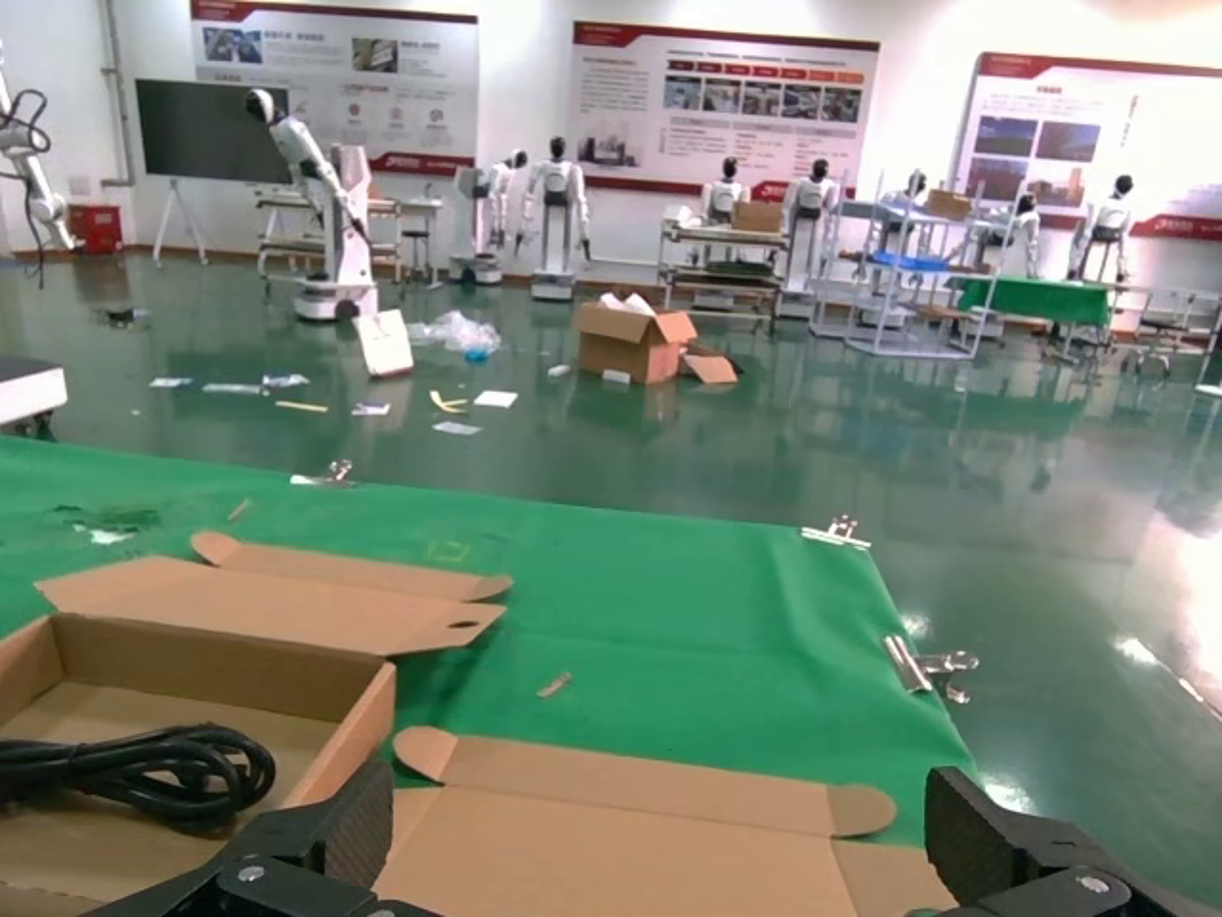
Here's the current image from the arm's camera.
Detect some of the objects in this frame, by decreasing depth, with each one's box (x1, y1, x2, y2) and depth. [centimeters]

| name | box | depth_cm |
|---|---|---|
| red box | [69, 204, 122, 254] | 654.1 |
| white humanoid robot | [451, 149, 527, 285] | 618.7 |
| white metal frame cart | [659, 218, 789, 334] | 610.2 |
| wall poster board | [191, 0, 479, 176] | 597.0 |
| wall poster board | [569, 21, 880, 199] | 588.9 |
| white humanoid robot | [517, 138, 590, 302] | 582.0 |
| white metal frame cart | [844, 176, 1001, 361] | 578.3 |
| brown cardboard box | [731, 203, 783, 233] | 573.3 |
| white humanoid robot | [783, 159, 838, 302] | 561.8 |
| white humanoid robot | [1069, 174, 1134, 283] | 552.4 |
| wall poster board | [955, 53, 1222, 241] | 552.3 |
| brown cardboard box | [926, 189, 972, 222] | 519.8 |
| clear plastic bag | [407, 309, 500, 355] | 501.4 |
| white humanoid robot | [246, 90, 378, 321] | 496.3 |
| brown cardboard box | [684, 342, 737, 386] | 465.8 |
| brown cardboard box | [575, 302, 697, 384] | 439.7 |
| open cardboard box | [0, 533, 510, 917] | 49.4 |
| brown cardboard box | [374, 728, 955, 917] | 42.5 |
| coiled black cable | [0, 724, 275, 831] | 41.8 |

